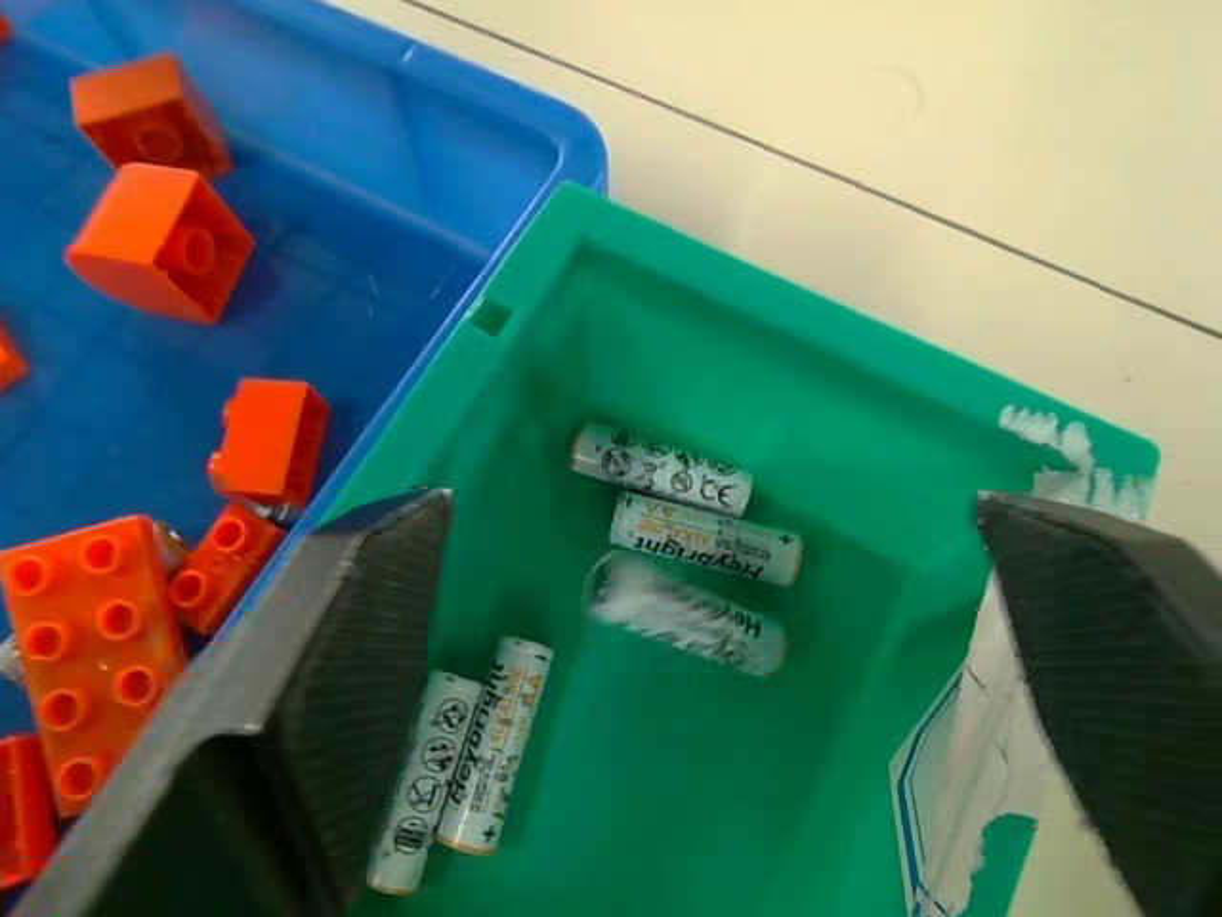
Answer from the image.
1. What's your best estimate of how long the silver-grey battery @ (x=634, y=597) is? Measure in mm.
57 millimeters
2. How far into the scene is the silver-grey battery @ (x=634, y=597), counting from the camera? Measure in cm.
20.5 centimeters
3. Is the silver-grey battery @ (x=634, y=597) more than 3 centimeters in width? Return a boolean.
false
